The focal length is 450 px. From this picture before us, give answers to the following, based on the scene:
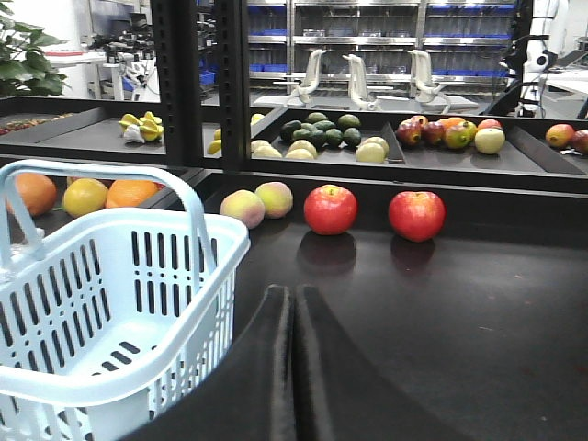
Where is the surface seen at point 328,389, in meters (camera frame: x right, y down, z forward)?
(0.006, 0.029, 0.072)

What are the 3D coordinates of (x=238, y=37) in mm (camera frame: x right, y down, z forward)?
(-103, -335, 905)

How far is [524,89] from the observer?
2.206 metres

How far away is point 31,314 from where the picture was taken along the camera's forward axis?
1.474 ft

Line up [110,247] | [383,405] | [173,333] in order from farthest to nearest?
[110,247], [173,333], [383,405]

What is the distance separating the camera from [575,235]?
84.9 cm

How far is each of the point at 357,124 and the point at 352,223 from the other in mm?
842

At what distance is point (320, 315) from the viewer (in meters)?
0.099

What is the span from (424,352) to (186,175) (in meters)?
0.609

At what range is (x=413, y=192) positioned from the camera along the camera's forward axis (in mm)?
830

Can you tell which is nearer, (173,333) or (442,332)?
(173,333)

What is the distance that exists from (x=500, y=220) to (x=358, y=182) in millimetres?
282

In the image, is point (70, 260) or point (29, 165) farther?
point (70, 260)

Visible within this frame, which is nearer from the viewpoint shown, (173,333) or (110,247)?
(173,333)

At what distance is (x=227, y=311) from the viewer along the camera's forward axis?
1.608 ft

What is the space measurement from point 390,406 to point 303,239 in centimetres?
75.7

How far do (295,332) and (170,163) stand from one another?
0.966 m

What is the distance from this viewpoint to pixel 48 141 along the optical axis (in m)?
1.497

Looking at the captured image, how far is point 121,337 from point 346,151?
3.233ft

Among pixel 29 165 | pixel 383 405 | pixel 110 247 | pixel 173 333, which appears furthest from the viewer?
pixel 110 247

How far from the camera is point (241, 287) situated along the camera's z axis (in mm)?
668

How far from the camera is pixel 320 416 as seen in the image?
0.211 feet

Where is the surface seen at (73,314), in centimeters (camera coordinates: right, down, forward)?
(-23.6, 11.8, 50.2)
